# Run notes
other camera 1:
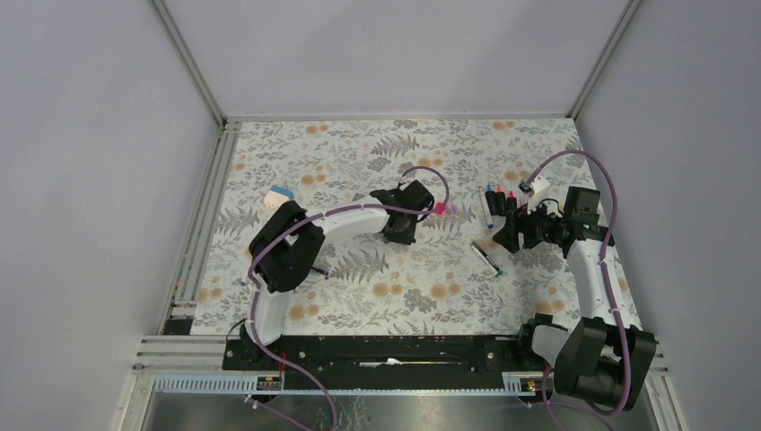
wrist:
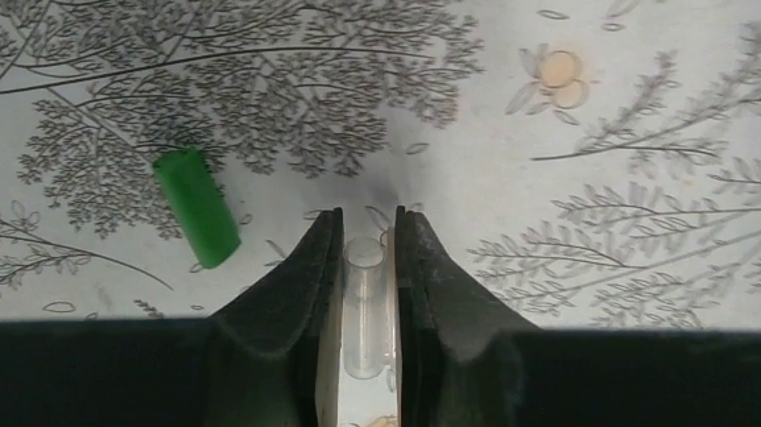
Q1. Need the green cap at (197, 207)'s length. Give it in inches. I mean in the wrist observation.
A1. 1.3 inches

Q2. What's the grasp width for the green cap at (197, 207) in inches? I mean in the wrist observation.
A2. 0.5 inches

